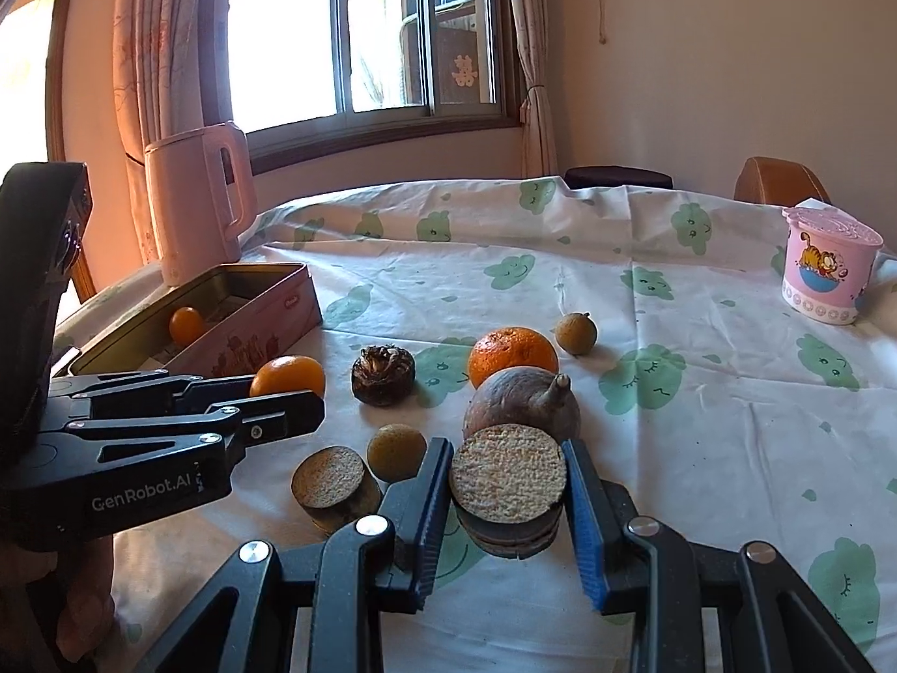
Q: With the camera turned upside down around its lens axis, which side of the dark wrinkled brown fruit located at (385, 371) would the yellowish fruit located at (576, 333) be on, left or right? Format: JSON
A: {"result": "left"}
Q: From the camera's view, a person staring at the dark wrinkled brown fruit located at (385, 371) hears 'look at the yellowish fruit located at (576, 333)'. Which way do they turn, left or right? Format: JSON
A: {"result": "right"}
